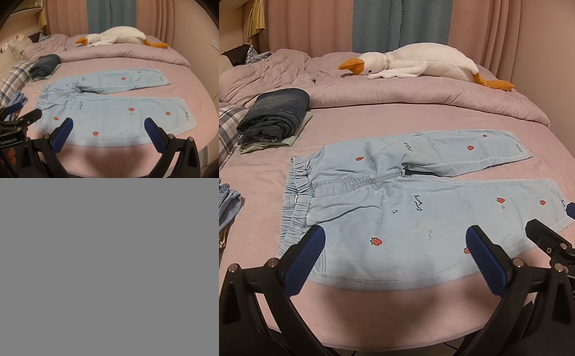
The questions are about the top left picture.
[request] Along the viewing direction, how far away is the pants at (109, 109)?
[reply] 0.269 m
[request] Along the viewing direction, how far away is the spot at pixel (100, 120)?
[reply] 0.246 m
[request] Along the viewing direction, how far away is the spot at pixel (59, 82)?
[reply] 0.383 m
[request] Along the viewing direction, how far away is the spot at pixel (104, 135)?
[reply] 0.212 m
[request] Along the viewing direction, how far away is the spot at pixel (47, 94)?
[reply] 0.331 m
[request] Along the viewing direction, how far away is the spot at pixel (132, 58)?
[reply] 0.526 m
